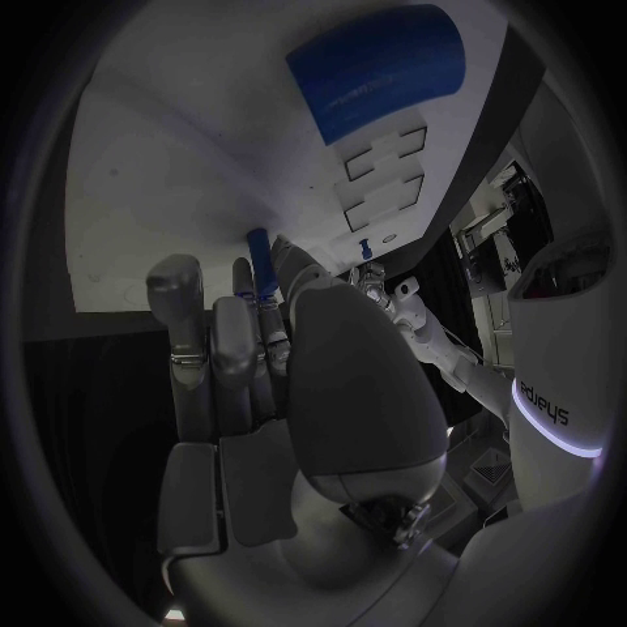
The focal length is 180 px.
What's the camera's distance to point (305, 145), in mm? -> 81mm
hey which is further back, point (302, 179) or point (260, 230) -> point (260, 230)
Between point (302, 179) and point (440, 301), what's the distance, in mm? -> 1546mm
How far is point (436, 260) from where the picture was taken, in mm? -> 1196mm
